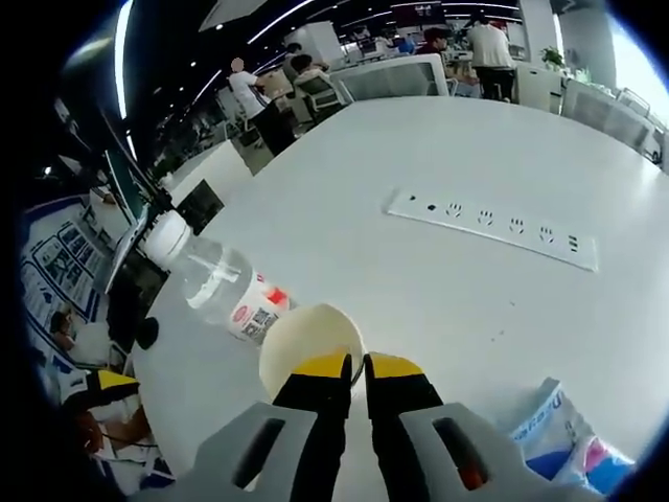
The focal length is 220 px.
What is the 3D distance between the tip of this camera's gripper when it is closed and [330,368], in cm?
4.2

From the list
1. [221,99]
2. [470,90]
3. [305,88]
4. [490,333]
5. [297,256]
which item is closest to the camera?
[490,333]

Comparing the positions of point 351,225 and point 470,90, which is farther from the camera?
point 470,90

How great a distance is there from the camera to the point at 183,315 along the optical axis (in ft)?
1.091

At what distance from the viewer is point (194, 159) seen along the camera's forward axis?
1856 mm

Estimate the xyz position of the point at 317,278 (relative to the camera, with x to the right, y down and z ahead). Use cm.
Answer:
(-4.4, 3.3, 28.4)

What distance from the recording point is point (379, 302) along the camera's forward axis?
236mm

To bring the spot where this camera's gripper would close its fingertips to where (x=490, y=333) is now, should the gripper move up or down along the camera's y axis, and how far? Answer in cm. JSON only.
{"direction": "down", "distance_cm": 2.3}

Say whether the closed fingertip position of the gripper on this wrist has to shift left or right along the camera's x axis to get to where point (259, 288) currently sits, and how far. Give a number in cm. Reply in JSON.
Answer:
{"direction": "left", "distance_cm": 9.4}

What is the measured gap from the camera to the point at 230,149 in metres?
1.659

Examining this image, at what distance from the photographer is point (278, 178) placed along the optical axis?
20.51 inches

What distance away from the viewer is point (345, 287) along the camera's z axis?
0.863 feet

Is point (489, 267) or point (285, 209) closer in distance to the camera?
point (489, 267)

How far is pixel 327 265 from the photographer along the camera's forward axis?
0.293 meters

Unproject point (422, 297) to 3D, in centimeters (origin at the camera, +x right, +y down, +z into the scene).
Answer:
(7.6, 4.7, 22.3)

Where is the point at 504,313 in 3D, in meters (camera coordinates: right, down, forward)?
(0.156, 0.061, 0.179)

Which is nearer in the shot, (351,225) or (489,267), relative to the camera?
(489,267)

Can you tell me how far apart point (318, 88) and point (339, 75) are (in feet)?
6.341

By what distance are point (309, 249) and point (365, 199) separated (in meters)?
0.121

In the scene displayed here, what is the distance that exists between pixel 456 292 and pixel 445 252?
0.053m

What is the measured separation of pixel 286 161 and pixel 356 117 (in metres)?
0.294

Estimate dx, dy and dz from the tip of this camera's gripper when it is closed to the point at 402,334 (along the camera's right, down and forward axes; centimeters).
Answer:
(4.1, 2.6, 7.9)

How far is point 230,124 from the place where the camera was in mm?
3226

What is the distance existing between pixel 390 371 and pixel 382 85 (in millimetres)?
1003

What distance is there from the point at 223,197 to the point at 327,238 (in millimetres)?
1817

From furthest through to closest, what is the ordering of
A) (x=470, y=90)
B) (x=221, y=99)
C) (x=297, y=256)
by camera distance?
(x=221, y=99)
(x=470, y=90)
(x=297, y=256)

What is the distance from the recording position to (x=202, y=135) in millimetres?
3359
